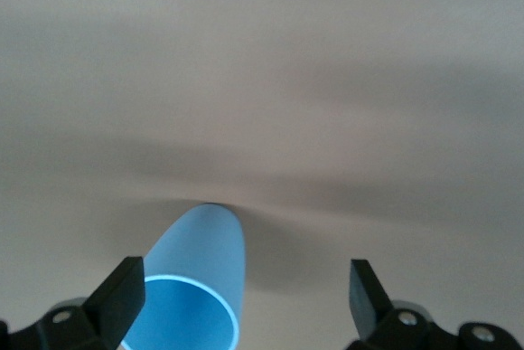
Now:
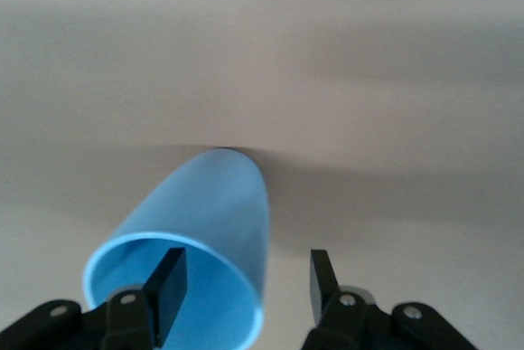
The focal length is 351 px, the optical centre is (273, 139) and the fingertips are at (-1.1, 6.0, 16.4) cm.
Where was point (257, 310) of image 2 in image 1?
[235, 331]
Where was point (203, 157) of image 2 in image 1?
[196, 212]
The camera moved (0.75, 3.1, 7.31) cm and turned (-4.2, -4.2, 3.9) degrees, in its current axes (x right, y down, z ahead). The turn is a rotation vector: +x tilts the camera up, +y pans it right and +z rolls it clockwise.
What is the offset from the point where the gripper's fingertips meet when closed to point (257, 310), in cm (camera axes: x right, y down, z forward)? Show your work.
In image 1: (235, 331)
Lens distortion: small
With the camera's turn undone = (235, 331) rotated by (4.2, 4.2, -3.9) degrees = (274, 299)
Parallax in x = 274 - 257 = 17 px
Pixels from centre = 274 - 273 = 1 px
Depth = (focal length * move right - pixels from centre * move ahead) / parallax = (351 * 0.75 - 1 * 7.31) / 17 = (263.25 - 7.31) / 17 = 255.94 / 17 = 15.1 cm
Right of the camera = (x - centre x) * depth / focal length = (257 - 273) * 15.1 / 351 = -0.7 cm
Down from the camera = (y - centre y) * depth / focal length = (310 - 139) * 15.1 / 351 = 7.4 cm
From the fingertips = (right, down, depth) - fingertips = (-0.7, 7.4, 15.1) - (-1.1, 6.0, 16.4) = (0.4, 1.4, -1.3) cm
If I closed now, would that point be between the fingertips? maybe
